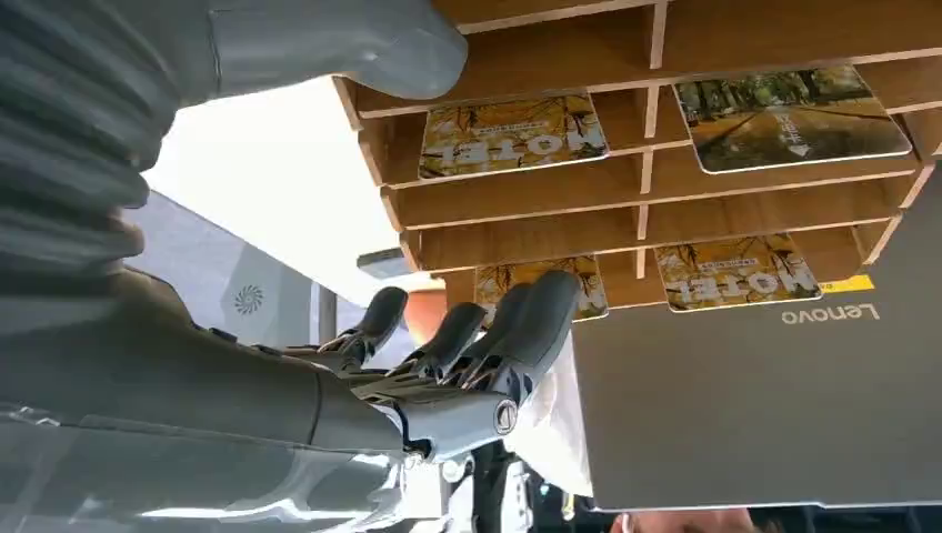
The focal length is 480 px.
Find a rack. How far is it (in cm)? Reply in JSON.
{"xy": [684, 33], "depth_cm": 14.9}
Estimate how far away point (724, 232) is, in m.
0.192
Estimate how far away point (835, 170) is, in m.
0.171
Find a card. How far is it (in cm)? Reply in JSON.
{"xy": [750, 271], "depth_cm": 18.2}
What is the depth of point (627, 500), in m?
0.282
